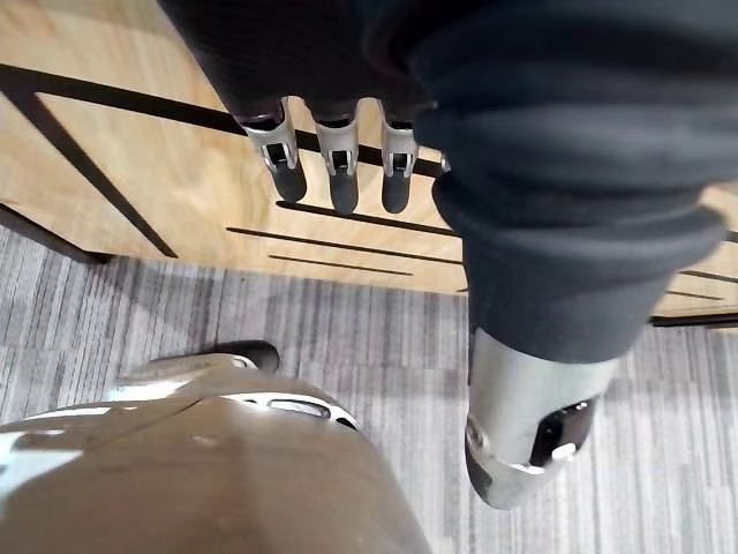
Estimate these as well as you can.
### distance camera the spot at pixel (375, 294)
29.0 inches.

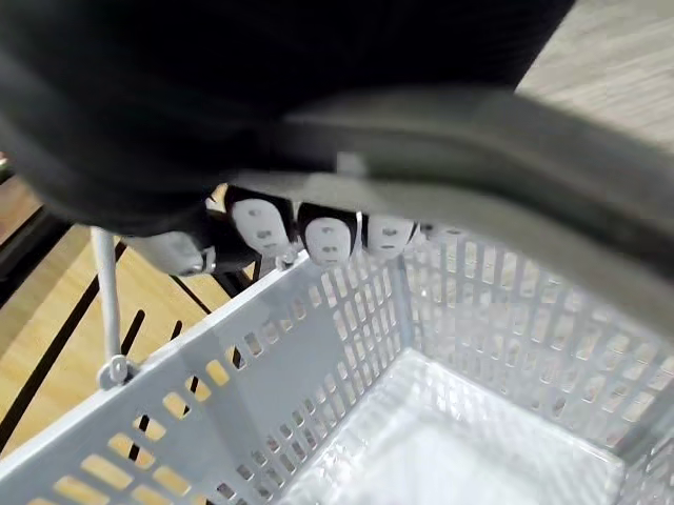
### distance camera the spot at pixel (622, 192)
1.8 inches.

